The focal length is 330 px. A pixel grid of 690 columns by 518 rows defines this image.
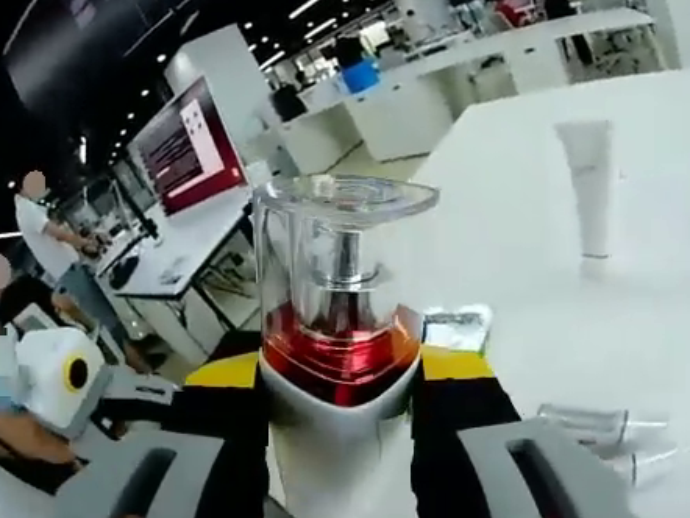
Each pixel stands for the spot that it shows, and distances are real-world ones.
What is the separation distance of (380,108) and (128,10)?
8.693 feet

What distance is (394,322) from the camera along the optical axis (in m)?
0.078

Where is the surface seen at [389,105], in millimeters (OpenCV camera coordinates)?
(401, -1341, 2662)

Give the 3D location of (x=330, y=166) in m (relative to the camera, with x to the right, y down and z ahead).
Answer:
(-0.179, -1.119, 3.878)

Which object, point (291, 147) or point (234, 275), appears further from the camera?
point (291, 147)

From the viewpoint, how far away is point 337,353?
7.5 centimetres

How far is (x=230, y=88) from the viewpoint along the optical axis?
3940 mm

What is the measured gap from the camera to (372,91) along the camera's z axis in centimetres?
266.6

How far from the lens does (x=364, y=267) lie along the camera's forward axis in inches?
2.67

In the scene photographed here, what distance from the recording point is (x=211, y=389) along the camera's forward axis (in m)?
0.081

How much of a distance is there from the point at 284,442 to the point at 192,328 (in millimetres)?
1895

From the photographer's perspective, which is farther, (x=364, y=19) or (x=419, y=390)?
(x=364, y=19)

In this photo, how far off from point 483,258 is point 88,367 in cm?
46.6

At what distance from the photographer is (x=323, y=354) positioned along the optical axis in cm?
7.6

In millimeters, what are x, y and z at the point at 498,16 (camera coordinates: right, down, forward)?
(1952, -2893, 2917)

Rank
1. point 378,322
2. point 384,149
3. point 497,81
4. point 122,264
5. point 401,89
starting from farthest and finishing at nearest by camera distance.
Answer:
point 497,81 > point 384,149 > point 401,89 > point 122,264 > point 378,322

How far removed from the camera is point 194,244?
52.2 cm

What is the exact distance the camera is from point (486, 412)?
7.0 centimetres

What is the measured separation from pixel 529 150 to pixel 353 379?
692 mm

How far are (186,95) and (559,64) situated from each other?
2.241m

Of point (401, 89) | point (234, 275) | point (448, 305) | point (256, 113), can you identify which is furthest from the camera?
point (256, 113)

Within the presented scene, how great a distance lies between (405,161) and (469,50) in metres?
1.202

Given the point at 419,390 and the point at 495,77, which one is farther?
the point at 495,77
